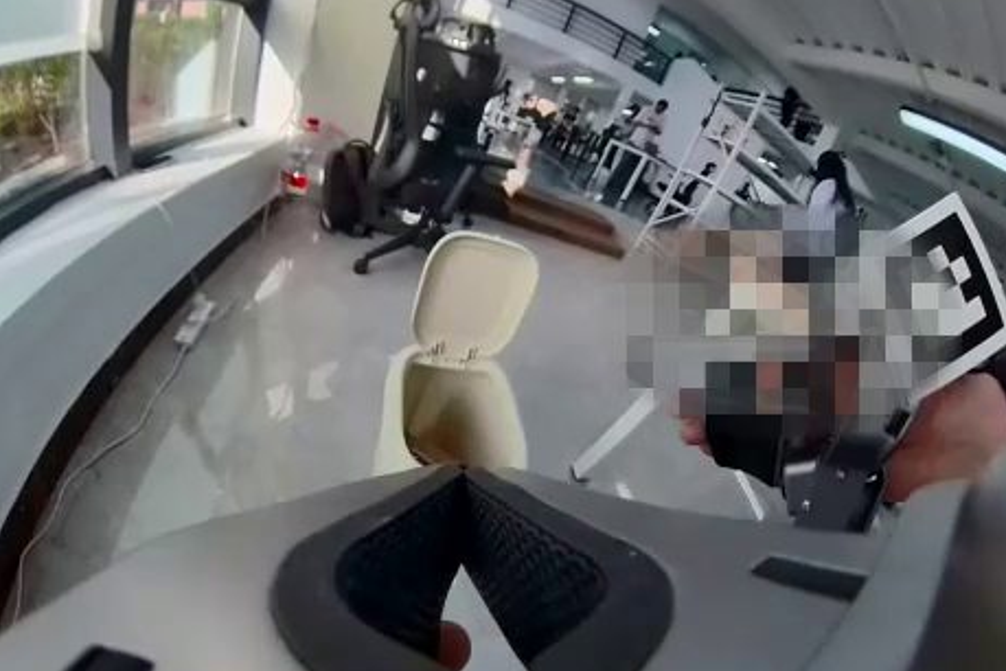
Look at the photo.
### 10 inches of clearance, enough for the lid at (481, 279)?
yes

